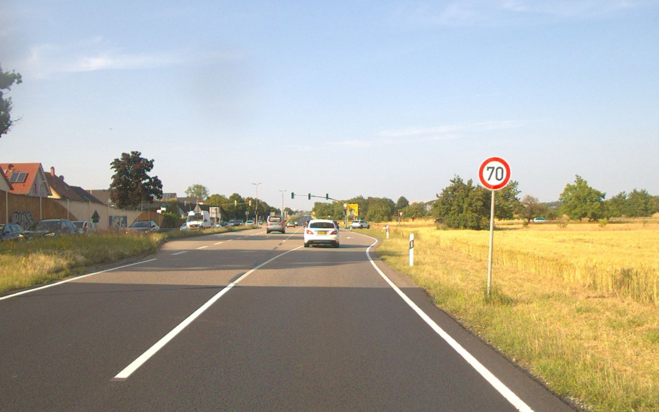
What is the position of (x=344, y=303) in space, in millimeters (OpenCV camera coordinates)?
(262, 1679, 12110)

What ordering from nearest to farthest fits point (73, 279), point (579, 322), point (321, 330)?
point (321, 330) < point (579, 322) < point (73, 279)

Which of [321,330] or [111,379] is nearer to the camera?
[111,379]

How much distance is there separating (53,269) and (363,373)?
37.0 feet

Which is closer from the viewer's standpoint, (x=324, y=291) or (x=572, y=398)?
(x=572, y=398)

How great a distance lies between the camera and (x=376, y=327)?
31.1 ft

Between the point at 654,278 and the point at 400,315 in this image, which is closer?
the point at 400,315

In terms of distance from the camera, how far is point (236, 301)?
480 inches

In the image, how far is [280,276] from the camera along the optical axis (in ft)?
57.6

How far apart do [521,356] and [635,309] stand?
5158 millimetres

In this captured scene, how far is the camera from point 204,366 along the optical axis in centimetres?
702

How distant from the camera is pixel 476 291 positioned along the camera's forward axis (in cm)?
1397

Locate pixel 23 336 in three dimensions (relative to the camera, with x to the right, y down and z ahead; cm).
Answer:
(-388, 158, 852)

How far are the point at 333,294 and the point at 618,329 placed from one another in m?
5.71

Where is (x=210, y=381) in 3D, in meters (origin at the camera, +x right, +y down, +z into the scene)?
(-1.12, 1.58, 6.33)

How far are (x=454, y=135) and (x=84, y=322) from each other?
23.1ft

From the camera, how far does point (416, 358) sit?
7.43 metres

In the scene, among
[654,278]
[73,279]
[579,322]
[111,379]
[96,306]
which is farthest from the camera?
[73,279]

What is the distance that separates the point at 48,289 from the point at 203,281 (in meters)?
3.56

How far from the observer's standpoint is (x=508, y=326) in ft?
29.6

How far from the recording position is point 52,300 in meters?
12.1

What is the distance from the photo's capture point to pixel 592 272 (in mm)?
16314

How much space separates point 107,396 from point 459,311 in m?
7.12
